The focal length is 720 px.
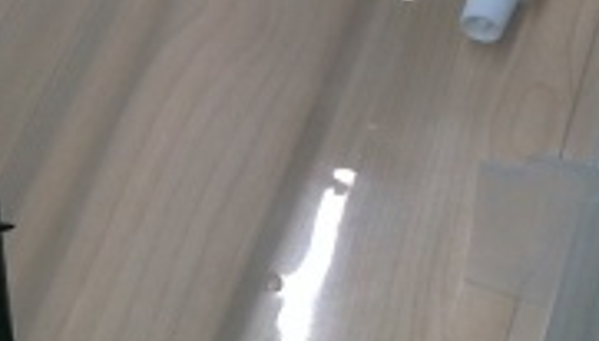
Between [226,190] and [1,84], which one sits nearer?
[226,190]

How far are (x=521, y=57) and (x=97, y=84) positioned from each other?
5.76 inches

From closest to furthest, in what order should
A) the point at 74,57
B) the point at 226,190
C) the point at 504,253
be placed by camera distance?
the point at 504,253 < the point at 226,190 < the point at 74,57

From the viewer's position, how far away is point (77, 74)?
0.262 meters

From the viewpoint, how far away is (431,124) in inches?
9.13

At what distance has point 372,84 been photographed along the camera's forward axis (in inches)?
9.47

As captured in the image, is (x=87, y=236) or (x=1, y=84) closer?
(x=87, y=236)

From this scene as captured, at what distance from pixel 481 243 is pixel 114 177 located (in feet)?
0.400

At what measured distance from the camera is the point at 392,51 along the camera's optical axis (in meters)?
0.244

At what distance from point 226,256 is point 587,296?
10.6cm

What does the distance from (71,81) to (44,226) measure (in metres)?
0.056

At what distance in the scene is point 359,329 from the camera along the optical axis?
0.213m

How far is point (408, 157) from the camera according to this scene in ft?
0.752

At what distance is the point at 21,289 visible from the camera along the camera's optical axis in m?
0.234

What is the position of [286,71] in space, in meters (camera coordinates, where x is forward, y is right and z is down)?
(0.248, -0.005, -0.034)

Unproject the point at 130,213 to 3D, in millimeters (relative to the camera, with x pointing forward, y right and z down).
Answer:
(238, -57, 14)

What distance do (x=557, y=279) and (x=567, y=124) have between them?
48 millimetres

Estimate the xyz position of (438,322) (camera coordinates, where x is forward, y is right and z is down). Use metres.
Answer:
(0.210, 0.040, 0.044)

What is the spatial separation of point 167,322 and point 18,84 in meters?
0.112

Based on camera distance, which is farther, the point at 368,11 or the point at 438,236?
the point at 368,11

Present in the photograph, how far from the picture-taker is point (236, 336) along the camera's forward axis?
0.217 meters

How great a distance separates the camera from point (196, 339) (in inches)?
8.61

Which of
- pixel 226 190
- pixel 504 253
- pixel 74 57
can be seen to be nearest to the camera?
pixel 504 253
